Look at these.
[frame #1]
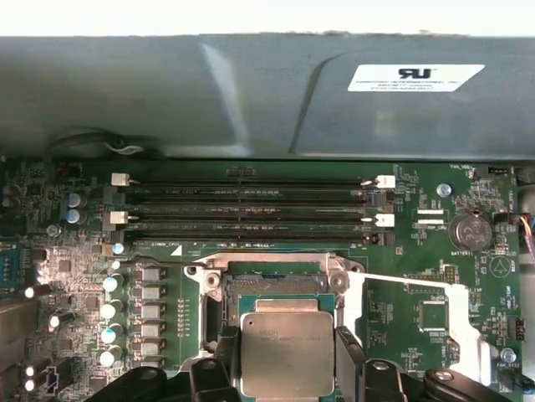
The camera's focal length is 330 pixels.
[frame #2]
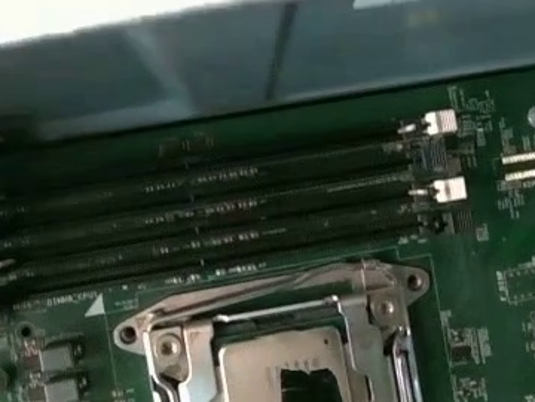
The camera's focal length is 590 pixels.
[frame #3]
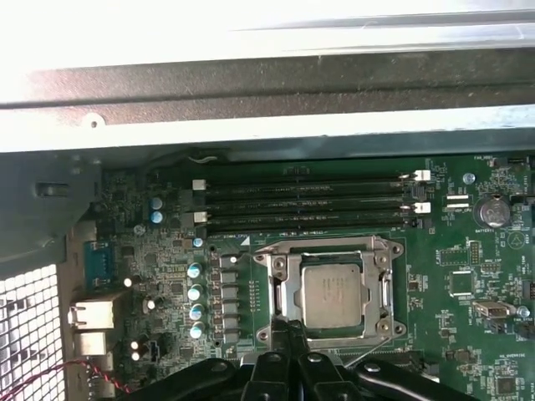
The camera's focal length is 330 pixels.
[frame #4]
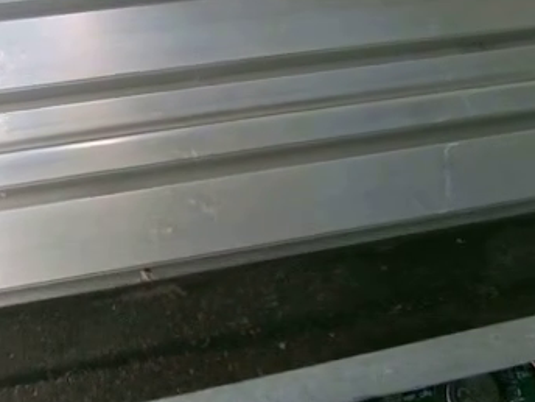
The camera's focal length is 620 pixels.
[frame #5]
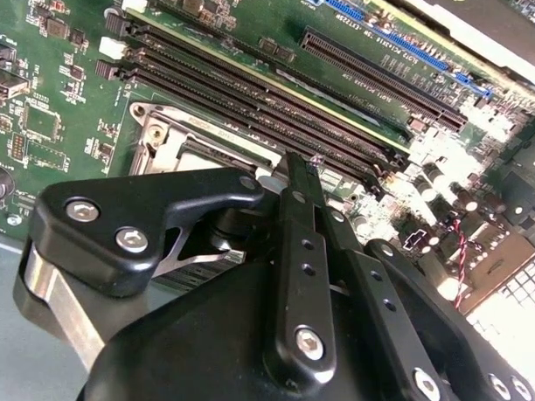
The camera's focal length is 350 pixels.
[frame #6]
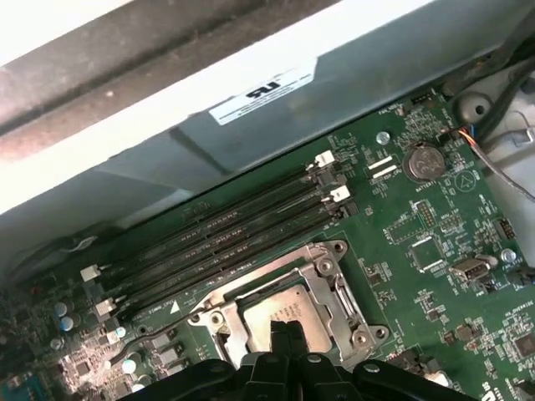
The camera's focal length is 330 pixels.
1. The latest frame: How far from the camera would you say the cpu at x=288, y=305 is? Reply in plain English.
Its depth is about 0.185 m.
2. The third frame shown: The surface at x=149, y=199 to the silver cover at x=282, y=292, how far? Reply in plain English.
I get 0.110 m.
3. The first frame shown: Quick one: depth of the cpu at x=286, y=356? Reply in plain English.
Approximately 0.144 m.
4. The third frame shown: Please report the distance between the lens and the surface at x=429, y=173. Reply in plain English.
The surface at x=429, y=173 sits about 0.207 m away.
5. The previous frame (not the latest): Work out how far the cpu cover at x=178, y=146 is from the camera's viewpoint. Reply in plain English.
It's 0.176 m away.
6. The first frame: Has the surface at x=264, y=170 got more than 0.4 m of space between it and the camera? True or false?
false
